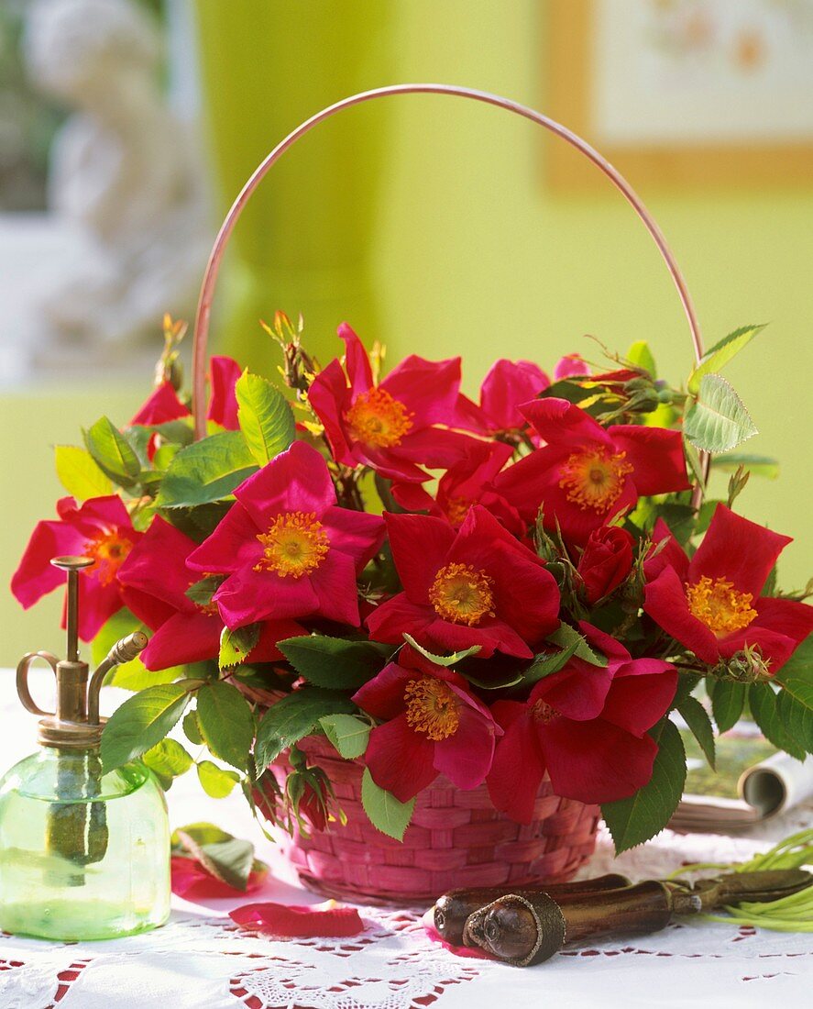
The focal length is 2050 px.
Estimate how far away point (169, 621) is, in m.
0.852
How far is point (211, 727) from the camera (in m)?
0.838
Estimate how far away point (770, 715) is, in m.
0.862
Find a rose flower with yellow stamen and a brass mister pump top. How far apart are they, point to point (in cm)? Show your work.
Rose flower with yellow stamen: pixel (466, 587), depth: about 82.4 cm
Brass mister pump top: pixel (73, 676), depth: about 84.5 cm
Offset across the image: about 16.5 cm
Depth offset = 84.5 - 82.4 = 2.1 cm
Total distance = sqrt(offset across the image^2 + depth offset^2) = sqrt(16.5^2 + 2.1^2) = 16.6 cm
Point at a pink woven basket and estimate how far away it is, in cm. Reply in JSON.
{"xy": [441, 810], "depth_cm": 86.0}
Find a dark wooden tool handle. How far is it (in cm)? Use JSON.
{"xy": [485, 895], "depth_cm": 83.8}
